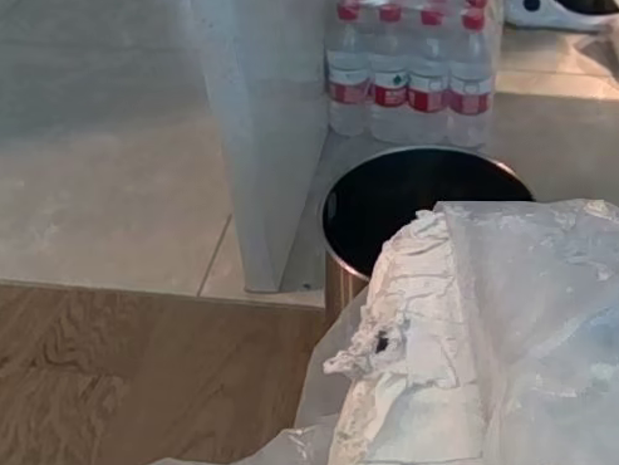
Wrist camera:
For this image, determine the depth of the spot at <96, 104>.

1471 mm

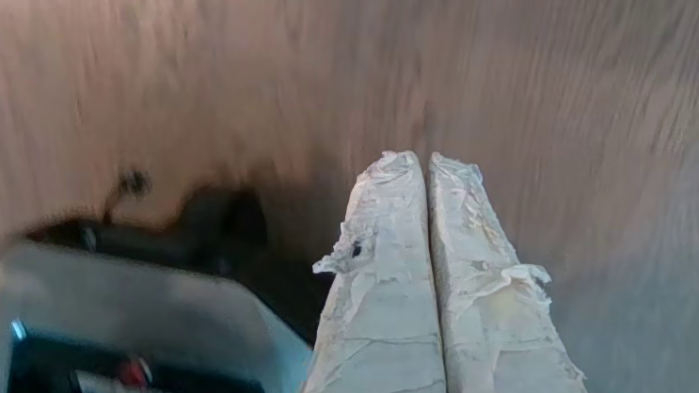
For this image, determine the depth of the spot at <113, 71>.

792 mm

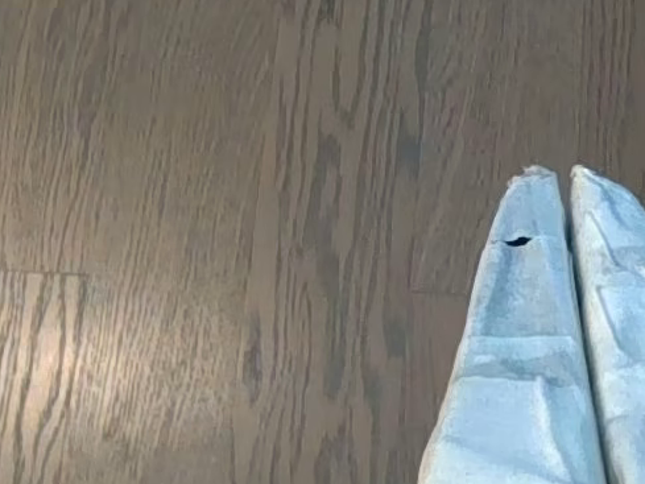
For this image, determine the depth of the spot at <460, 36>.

737 mm

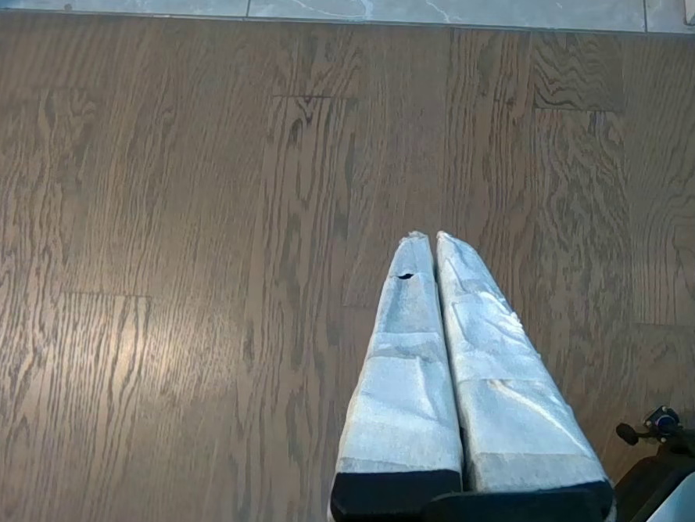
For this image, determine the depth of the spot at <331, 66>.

795 mm

